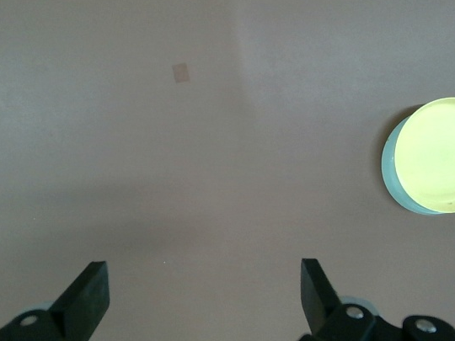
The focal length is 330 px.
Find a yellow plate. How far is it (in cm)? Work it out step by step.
Pixel: (444, 151)
Endpoints: (444, 98), (444, 211)
Span in pixels = 211 - 98 = 113 px
Real span ≈ 18.2 cm
Depth = focal length · real span / span in pixels = 330 · 18.2 / 113 = 53.2 cm
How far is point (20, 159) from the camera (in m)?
0.532
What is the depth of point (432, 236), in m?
0.558
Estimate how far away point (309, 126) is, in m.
0.541
